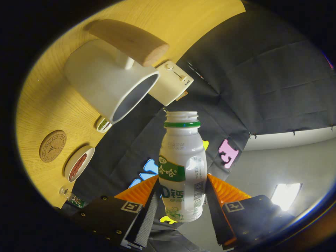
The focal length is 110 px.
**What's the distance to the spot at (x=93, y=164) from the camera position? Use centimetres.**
64.5

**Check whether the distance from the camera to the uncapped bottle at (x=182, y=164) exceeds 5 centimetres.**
Yes

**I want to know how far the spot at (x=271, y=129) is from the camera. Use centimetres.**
110.4

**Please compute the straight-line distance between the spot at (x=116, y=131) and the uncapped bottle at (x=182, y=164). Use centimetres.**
77.3

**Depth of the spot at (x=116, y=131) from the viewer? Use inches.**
30.2

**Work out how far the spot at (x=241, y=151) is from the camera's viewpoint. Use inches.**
54.8

